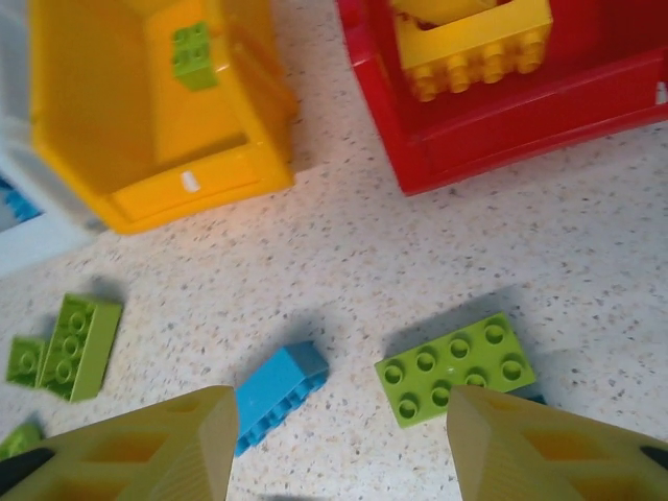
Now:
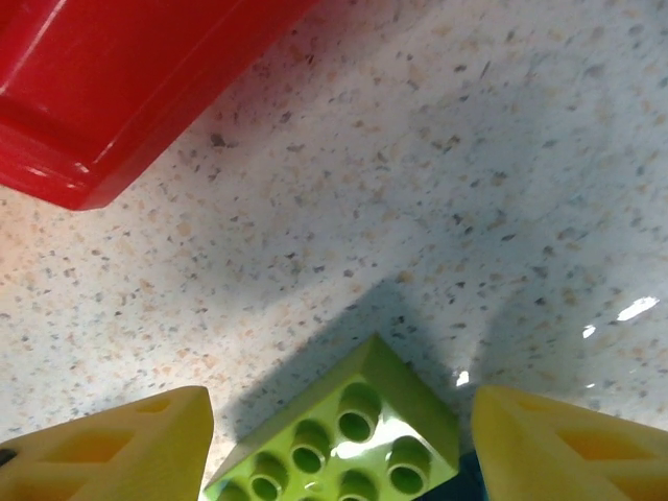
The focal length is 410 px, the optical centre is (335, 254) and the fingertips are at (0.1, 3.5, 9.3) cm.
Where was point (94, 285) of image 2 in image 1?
[338, 240]
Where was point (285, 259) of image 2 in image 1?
[464, 258]
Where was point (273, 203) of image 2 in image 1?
[470, 229]
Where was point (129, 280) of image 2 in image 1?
[363, 243]
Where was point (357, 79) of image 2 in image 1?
[535, 188]
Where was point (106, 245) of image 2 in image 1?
[359, 222]
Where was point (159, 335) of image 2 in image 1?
[365, 279]
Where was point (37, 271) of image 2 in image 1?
[304, 223]
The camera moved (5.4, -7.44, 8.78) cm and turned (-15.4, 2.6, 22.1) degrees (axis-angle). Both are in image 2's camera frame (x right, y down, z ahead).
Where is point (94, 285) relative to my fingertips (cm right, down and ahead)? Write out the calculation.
In image 1: (338, 240)
Lens distortion: small
Corrected for the turn = (338, 240) rotated by (15.4, -2.6, -22.1) degrees = (292, 132)
Parallax in x = 292 - 94 = 198 px
Pixels from centre = 292 - 335 = -43 px
Depth = (focal length * move right - pixels from centre * move ahead) / parallax = (410 * 5.4 - (-43) * 8.78) / 198 = (2214 - (-377.54)) / 198 = 2591.54 / 198 = 13.1 cm
Right of the camera = (x - centre x) * depth / focal length = (94 - 335) * 13.1 / 410 = -7.7 cm
Down from the camera = (y - centre y) * depth / focal length = (285 - 254) * 13.1 / 410 = 1.0 cm
From the fingertips = (right, down, depth) - fingertips = (-7.7, 1.0, 13.1) - (0.1, 3.5, 9.3) = (-7.8, -2.5, 3.8) cm
Would the fingertips close on that exact spot? no
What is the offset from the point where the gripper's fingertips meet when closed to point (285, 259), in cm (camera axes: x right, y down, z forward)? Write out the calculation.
In image 1: (464, 258)
Lens distortion: small
Corrected for the turn = (464, 258) rotated by (15.4, -2.6, -22.1) degrees = (420, 101)
Parallax in y = 101 - 259 = -158 px
Pixels from centre = 101 - 254 = -153 px
Depth = (focal length * move down - pixels from centre * move ahead) / parallax = (410 * (-7.44) - (-153) * 8.78) / (-158) = (-3050.4 - (-1343.34)) / (-158) = -1707.06 / (-158) = 10.8 cm
Right of the camera = (x - centre x) * depth / focal length = (285 - 335) * 10.8 / 410 = -1.3 cm
Down from the camera = (y - centre y) * depth / focal length = (259 - 254) * 10.8 / 410 = 0.1 cm
From the fingertips = (right, down, depth) - fingertips = (-1.3, 0.1, 10.8) - (0.1, 3.5, 9.3) = (-1.4, -3.4, 1.5) cm
Would the fingertips close on that exact spot? no
